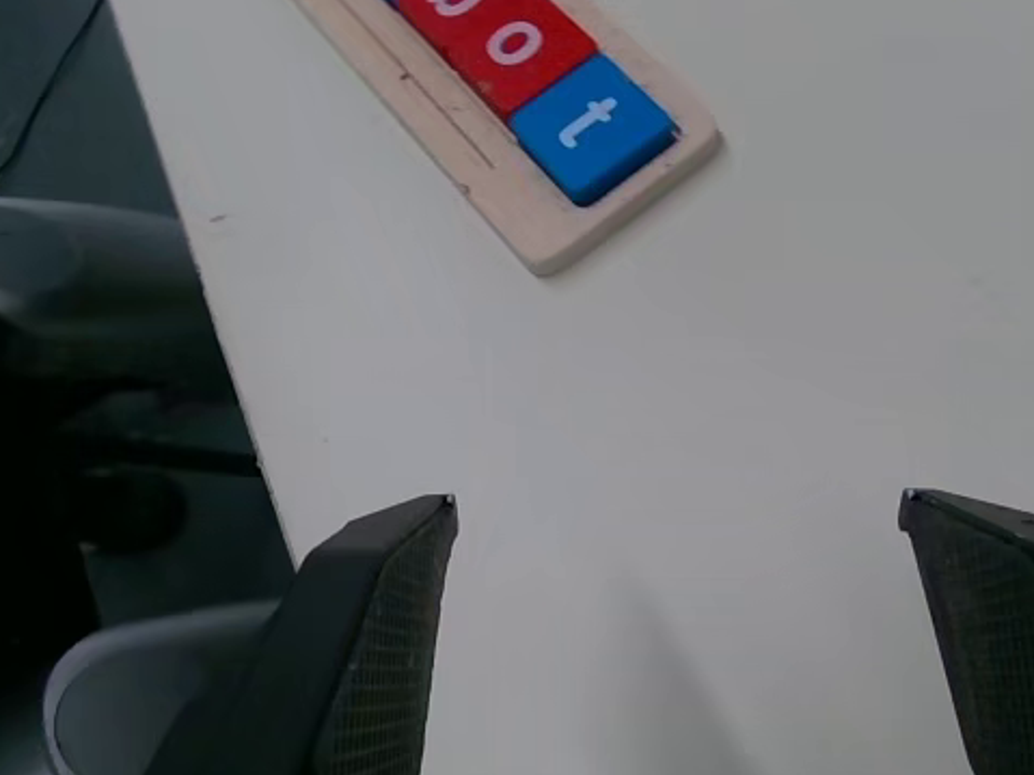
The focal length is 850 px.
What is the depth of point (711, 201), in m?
0.207
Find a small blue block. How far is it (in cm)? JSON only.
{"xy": [594, 128], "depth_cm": 21.7}
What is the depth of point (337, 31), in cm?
24.7
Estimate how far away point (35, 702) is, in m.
0.326
